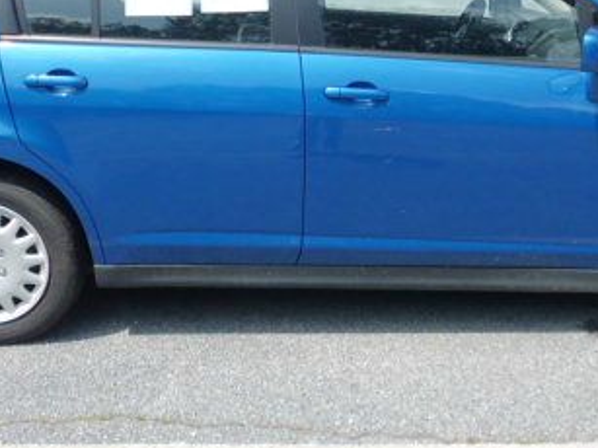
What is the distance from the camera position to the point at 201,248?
3.98 metres

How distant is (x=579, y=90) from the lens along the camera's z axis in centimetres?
370

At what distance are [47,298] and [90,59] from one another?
97cm

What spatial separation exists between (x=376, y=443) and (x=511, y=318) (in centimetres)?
120

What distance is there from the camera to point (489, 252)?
390cm

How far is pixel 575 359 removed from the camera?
385cm

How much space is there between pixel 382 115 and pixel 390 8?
477 millimetres

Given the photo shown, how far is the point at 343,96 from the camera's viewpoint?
12.2 feet

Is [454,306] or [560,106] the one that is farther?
[454,306]

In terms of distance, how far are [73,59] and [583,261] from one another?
2.13m

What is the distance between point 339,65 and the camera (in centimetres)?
373

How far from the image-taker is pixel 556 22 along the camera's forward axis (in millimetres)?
3808

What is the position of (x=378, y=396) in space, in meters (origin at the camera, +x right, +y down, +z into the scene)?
(0.29, 0.62, 3.60)

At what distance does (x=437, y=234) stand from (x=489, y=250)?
0.22m

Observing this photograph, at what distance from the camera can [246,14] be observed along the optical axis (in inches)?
150

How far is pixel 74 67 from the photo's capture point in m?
3.79

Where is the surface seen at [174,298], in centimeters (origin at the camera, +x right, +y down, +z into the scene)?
(-56, 34, 456)

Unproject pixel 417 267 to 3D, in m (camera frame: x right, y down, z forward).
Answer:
(0.47, 0.17, 3.96)

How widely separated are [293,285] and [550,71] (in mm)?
1315
